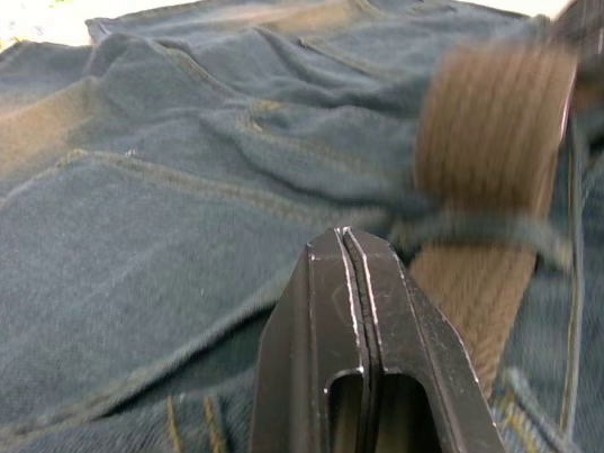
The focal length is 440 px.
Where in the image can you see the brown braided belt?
[495, 115]

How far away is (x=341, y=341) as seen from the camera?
62mm

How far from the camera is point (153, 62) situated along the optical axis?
302mm

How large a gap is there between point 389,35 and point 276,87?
0.416 ft

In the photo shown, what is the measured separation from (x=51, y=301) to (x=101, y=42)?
0.832 feet

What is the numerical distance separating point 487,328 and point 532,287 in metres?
0.029

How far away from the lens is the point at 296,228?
0.175 meters

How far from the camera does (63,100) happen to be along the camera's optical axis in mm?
281

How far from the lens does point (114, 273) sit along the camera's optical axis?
6.55 inches

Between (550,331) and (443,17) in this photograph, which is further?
(443,17)

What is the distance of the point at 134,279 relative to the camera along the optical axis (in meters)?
0.163

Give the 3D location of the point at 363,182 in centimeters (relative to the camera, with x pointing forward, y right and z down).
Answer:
(18.7, 2.6, -1.9)

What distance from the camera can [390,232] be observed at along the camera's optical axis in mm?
157

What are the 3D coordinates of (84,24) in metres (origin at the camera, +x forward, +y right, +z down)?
(0.434, -0.216, -0.201)

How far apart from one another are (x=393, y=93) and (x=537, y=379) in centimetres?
16.7

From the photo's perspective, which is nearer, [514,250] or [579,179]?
[514,250]

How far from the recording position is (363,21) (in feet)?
1.218

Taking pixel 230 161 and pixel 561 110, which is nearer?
pixel 561 110
